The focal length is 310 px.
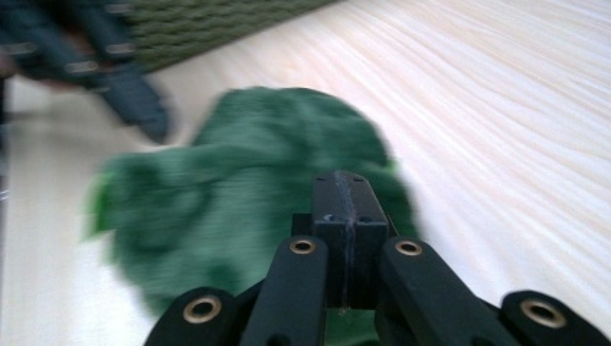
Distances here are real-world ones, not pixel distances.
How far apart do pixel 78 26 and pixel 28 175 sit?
15.7 cm

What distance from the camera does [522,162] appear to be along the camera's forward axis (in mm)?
205

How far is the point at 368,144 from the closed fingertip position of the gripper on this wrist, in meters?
0.05

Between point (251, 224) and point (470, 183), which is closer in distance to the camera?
point (251, 224)

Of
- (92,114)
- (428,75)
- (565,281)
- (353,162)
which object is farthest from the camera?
(92,114)

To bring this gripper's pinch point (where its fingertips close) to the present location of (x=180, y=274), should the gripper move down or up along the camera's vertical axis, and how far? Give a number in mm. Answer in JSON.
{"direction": "down", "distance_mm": 27}

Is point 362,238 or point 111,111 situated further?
point 111,111

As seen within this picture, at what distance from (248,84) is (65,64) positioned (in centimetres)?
15.5

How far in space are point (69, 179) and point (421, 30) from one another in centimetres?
33.8

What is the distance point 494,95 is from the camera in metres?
0.24

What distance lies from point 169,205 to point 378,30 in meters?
0.28

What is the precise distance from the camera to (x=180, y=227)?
0.354 feet

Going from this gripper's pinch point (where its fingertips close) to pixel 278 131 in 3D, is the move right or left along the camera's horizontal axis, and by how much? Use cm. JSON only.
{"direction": "left", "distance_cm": 2.0}

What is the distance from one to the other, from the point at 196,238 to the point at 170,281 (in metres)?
0.02

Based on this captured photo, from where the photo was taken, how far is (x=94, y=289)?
0.19m

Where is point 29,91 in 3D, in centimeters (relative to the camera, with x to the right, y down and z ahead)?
(-28.7, -8.5, 32.4)

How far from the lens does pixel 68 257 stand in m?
0.20

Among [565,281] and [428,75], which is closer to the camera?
[565,281]

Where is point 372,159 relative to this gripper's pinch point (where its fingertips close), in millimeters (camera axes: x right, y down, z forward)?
(23, -13, 36)

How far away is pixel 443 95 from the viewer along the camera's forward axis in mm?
250

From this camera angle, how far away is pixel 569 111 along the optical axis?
8.91 inches

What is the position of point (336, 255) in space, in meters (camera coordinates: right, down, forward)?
(0.007, 0.020, 0.074)

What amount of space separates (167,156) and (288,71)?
199 millimetres

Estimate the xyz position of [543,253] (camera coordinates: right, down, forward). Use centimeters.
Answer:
(13.1, 4.4, 17.0)

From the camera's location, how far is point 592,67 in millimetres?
251

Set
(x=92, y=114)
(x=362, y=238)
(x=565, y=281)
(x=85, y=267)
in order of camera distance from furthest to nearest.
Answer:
(x=92, y=114), (x=85, y=267), (x=565, y=281), (x=362, y=238)

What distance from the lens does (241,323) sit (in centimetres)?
5.8
